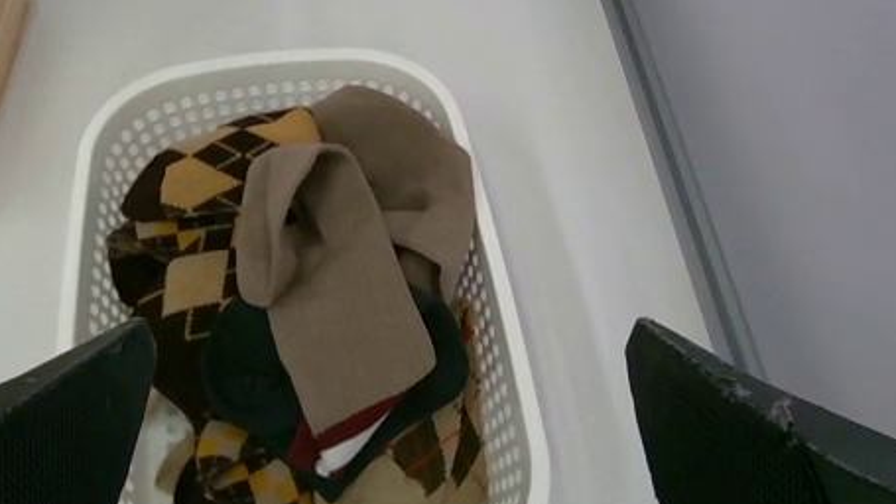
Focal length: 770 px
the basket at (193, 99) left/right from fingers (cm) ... left 13.8
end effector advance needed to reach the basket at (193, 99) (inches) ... 12.6
